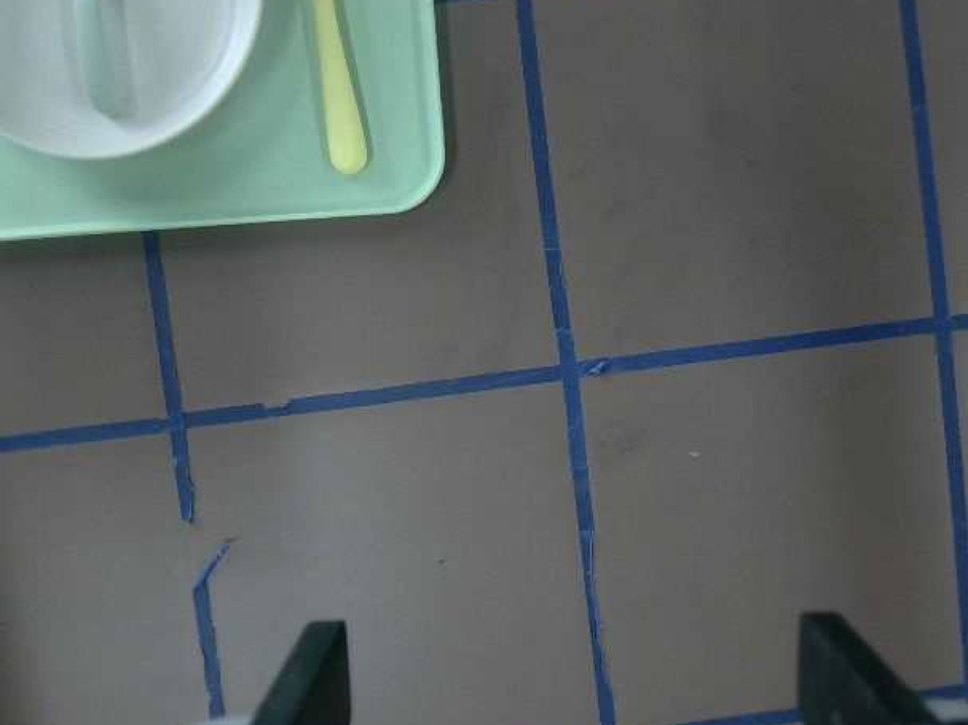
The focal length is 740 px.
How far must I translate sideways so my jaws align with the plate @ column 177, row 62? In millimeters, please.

left: 214 millimetres

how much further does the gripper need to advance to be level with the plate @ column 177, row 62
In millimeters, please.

300 millimetres

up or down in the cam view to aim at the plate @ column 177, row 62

up

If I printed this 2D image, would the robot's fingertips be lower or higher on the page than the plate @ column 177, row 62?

lower

